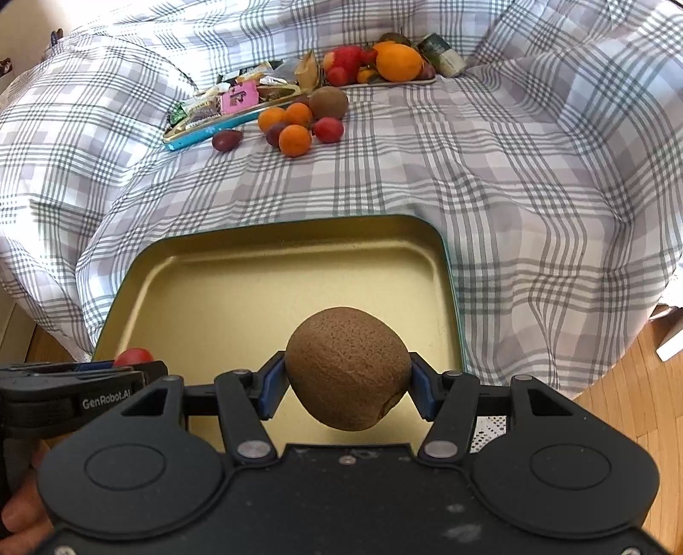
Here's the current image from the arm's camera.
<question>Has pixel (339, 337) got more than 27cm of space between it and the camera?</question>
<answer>Nope</answer>
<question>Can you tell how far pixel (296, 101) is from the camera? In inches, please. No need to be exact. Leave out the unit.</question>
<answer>16</answer>
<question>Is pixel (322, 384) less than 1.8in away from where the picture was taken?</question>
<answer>Nope</answer>
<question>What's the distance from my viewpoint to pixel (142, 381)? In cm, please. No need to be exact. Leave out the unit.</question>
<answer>14</answer>
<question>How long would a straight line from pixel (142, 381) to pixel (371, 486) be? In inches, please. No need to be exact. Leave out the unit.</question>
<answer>6</answer>
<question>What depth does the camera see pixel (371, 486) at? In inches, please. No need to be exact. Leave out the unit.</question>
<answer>2</answer>
